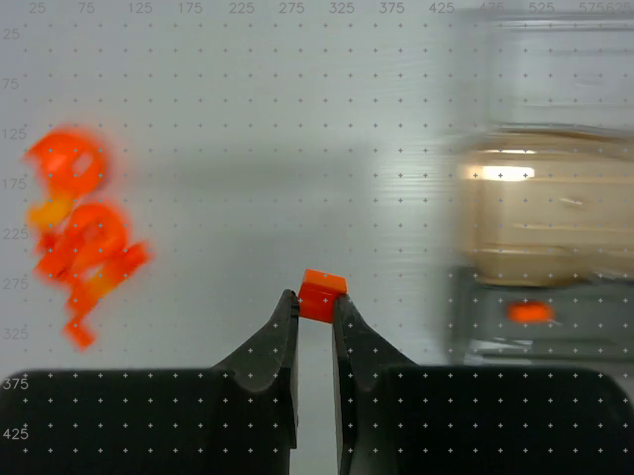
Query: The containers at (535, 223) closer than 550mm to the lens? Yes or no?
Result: Yes
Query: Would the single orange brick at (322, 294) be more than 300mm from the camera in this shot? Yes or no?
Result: No
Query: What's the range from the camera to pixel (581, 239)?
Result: 260mm
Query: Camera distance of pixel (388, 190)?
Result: 266mm
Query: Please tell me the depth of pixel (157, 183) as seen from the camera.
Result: 276mm
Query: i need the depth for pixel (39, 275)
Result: 293mm
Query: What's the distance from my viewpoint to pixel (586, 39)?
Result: 241mm
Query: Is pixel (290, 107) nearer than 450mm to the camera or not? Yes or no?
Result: Yes
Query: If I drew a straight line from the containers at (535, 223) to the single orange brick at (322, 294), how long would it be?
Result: 189mm
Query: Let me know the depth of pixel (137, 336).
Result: 296mm
